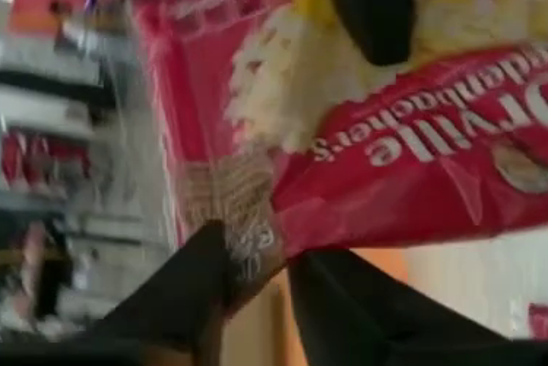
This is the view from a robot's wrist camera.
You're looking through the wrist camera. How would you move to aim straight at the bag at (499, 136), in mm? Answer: Shift 52 millimeters to the right and 27 millimeters up.
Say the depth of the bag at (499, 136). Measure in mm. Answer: 102 millimeters from the camera.
